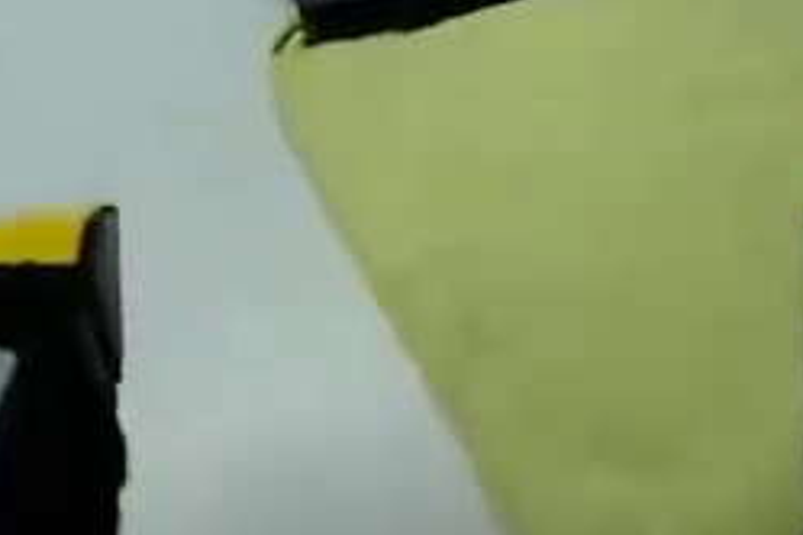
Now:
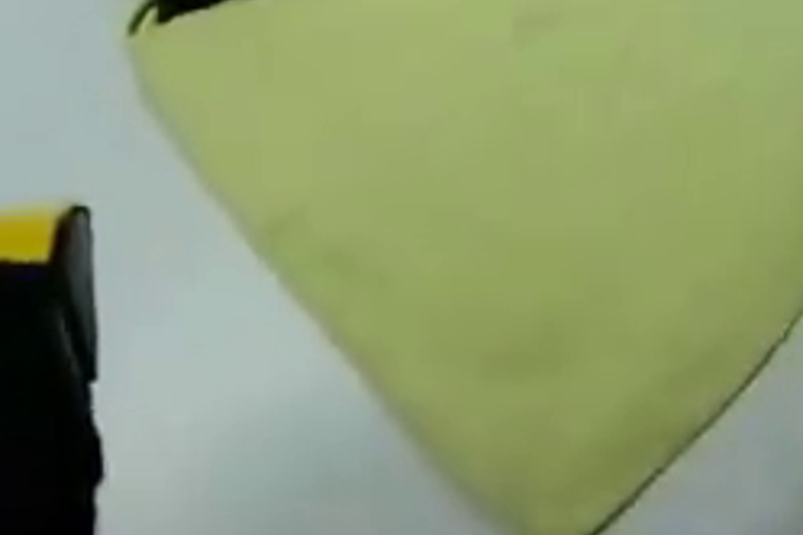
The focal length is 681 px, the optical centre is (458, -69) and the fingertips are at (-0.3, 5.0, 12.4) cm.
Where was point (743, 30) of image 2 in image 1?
out of view
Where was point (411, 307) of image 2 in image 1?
[523, 379]
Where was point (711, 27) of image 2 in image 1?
out of view
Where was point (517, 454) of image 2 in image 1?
out of view
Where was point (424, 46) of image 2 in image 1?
[579, 106]
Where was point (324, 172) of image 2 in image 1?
[460, 226]
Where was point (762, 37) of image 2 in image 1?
out of view
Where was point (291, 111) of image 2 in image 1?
[435, 157]
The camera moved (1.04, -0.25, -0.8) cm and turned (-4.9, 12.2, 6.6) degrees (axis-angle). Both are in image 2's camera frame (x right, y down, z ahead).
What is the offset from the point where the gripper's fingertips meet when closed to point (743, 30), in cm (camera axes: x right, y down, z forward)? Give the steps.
Match in image 1: out of view, so can't triangulate
Depth: about 27.5 cm
Right of the camera: about 12.4 cm
Down from the camera: about 4.3 cm
From the fingertips = (right, down, depth) - fingertips = (12.4, 4.3, 27.5) - (-0.3, 5.0, 12.4) = (12.7, -0.7, 15.1) cm
If I closed now, would that point be between the fingertips? no
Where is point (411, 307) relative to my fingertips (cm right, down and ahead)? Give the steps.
Match in image 1: (523, 379)
Lens distortion: too large to triangulate
Depth: about 17.2 cm
Right of the camera: about -1.3 cm
Down from the camera: about 10.7 cm
From the fingertips = (right, down, depth) - fingertips = (-1.3, 10.7, 17.2) - (-0.3, 5.0, 12.4) = (-1.0, 5.7, 4.8) cm
If I closed now, would that point be between the fingertips? no
